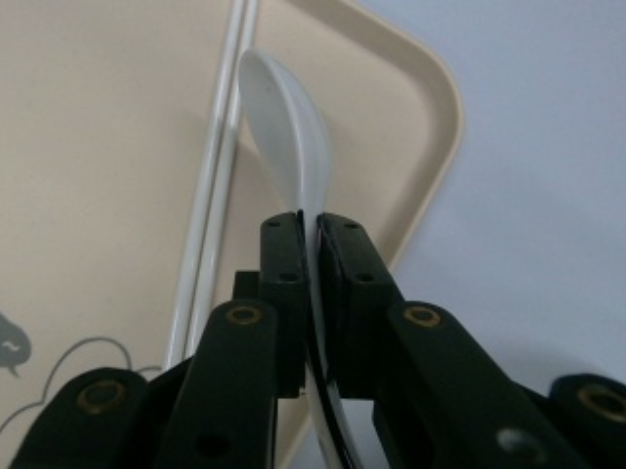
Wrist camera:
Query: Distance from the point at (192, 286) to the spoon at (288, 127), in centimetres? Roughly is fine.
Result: 7 centimetres
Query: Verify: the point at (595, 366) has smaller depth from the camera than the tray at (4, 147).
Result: no
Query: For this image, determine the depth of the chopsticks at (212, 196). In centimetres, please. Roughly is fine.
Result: 16 centimetres
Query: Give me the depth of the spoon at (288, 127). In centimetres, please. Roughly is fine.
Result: 12 centimetres
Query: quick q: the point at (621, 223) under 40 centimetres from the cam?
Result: yes
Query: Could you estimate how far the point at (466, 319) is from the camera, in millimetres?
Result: 179 millimetres
